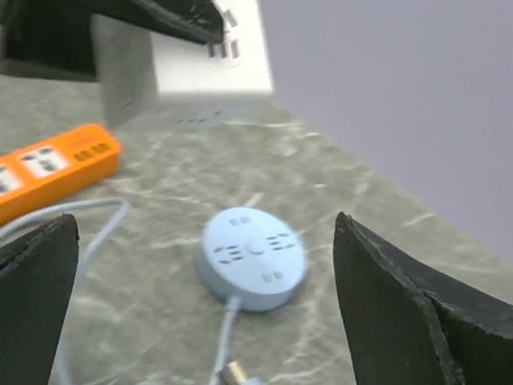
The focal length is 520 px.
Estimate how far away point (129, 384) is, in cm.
38.5
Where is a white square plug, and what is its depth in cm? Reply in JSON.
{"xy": [162, 82], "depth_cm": 20.3}
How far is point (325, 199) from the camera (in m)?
0.605
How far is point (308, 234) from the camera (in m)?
0.554
